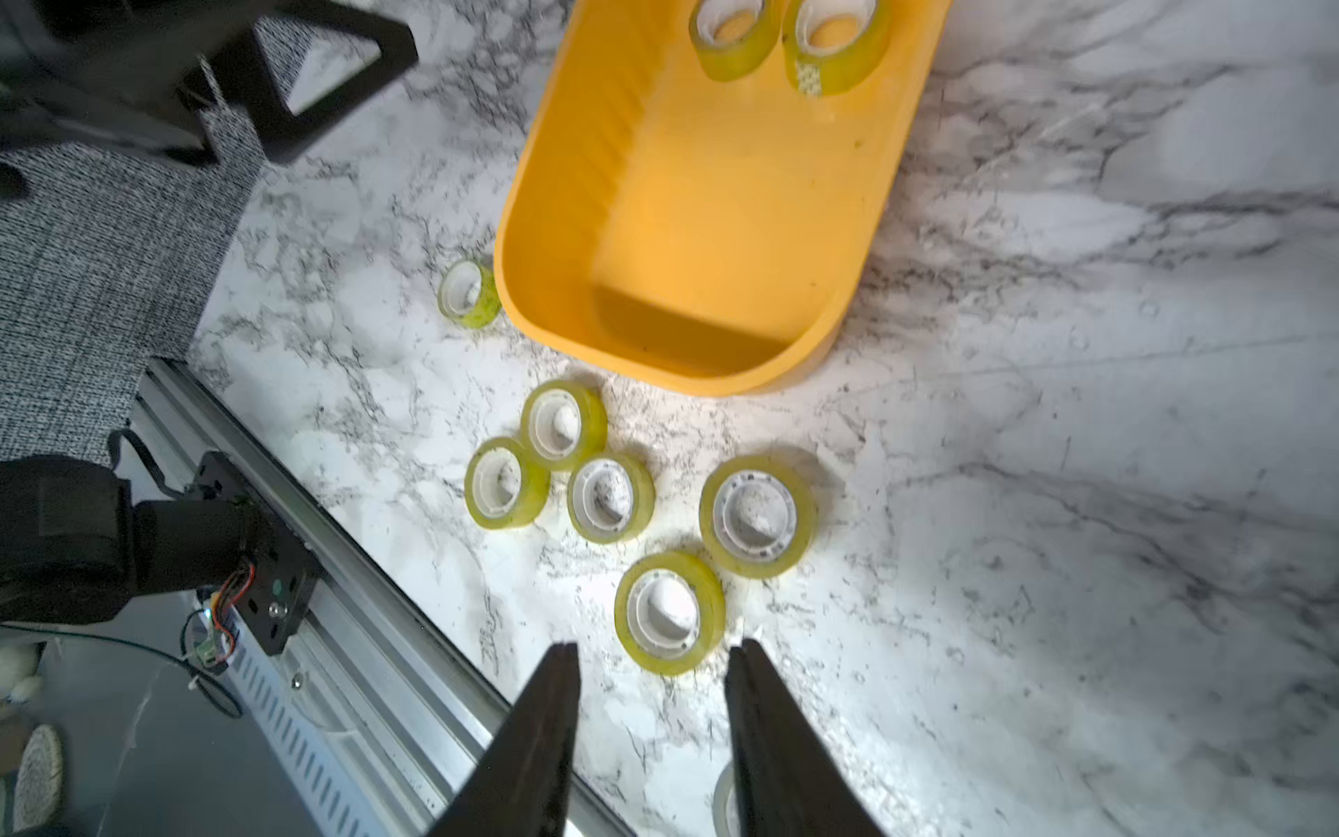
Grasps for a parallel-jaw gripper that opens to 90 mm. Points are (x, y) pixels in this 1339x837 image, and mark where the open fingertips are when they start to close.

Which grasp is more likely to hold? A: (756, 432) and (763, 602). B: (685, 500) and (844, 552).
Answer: B

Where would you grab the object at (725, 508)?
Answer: [[691, 504], [837, 534]]

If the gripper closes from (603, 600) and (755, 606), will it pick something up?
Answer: Yes

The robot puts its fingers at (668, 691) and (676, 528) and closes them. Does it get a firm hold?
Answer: Yes

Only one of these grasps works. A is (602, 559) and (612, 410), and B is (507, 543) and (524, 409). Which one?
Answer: B

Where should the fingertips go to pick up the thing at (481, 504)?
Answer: [[591, 555], [623, 437]]

